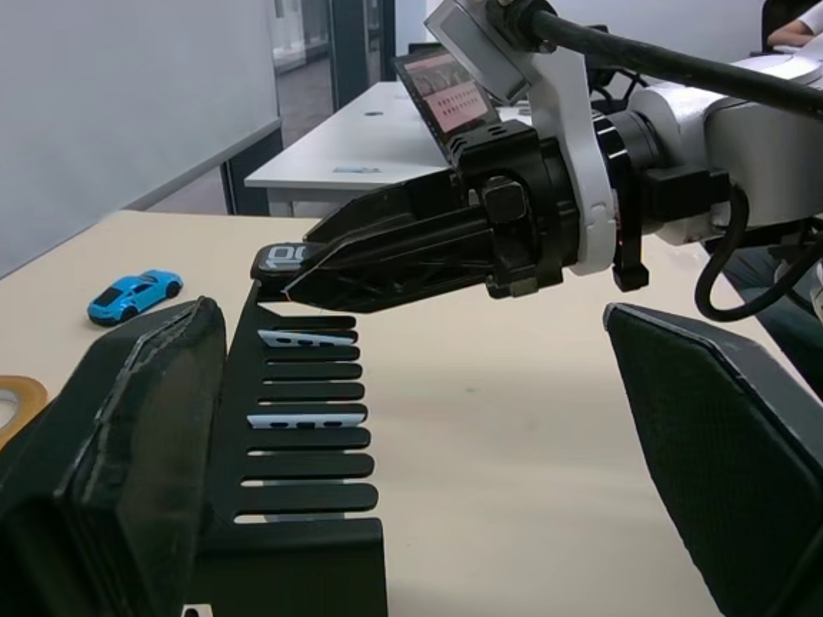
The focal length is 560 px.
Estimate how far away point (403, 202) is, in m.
0.209
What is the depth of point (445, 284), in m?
0.189
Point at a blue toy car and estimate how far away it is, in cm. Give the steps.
Pixel: (129, 296)
Edge pixels: (89, 316), (173, 274)
Size in the image = sqrt((173 - 89)**2 + (316 - 274)**2) = 94 px
Physical size ~ 9.6 cm
Depth = focal length * physical size / size in the image = 560 * 9.6 / 94 = 57.2 cm
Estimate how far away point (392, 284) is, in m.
0.186
